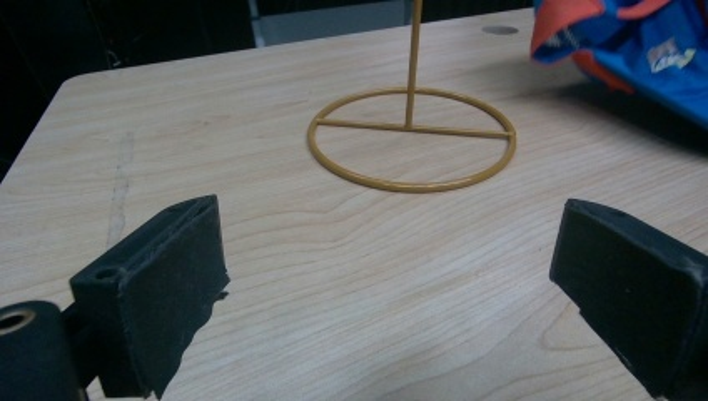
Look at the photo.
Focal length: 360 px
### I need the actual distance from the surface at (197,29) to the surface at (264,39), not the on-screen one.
Approximately 29.5 cm.

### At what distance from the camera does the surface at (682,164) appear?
Approximately 24.1 cm.

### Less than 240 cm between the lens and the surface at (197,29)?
Yep.

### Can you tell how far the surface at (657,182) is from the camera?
Approximately 22.7 cm.

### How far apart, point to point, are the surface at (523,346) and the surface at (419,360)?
Approximately 4.3 cm.

